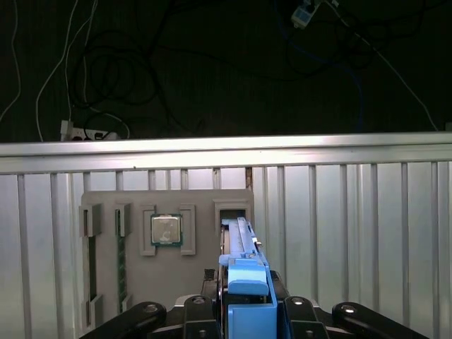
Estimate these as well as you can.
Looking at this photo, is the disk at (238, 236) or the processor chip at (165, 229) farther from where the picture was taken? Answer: processor chip
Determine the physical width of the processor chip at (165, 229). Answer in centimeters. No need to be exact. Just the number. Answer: 4
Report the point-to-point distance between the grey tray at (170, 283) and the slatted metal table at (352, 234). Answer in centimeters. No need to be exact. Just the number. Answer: 24
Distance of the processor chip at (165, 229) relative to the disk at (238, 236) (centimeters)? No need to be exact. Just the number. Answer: 14
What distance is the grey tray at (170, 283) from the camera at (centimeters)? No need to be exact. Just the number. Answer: 34
